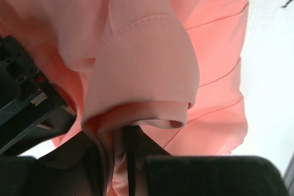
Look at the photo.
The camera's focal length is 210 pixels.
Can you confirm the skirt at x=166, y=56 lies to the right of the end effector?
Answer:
Yes.
